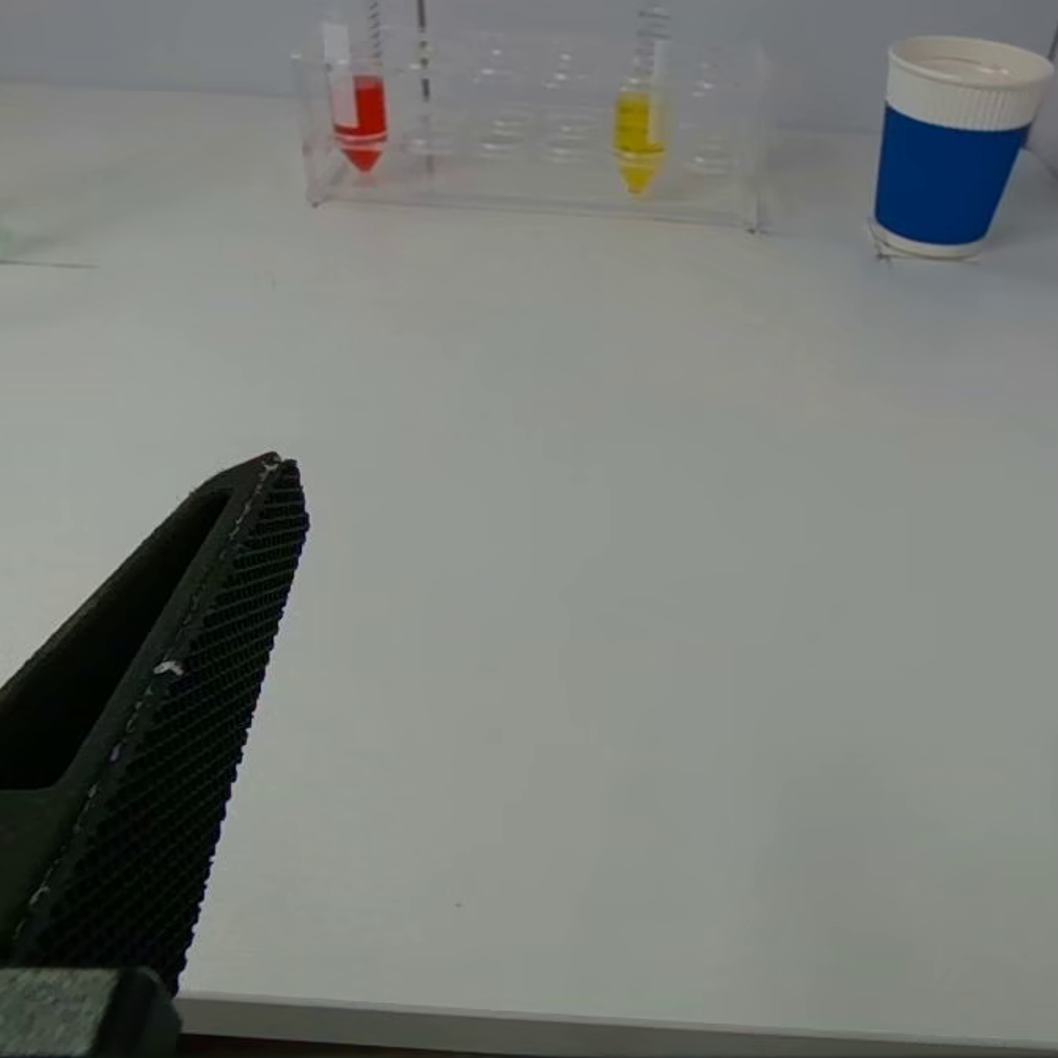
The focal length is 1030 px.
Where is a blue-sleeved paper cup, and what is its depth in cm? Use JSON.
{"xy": [962, 95], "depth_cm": 45.9}
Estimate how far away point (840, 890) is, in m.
0.234
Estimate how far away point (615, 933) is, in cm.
22.3
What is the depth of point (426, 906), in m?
0.225
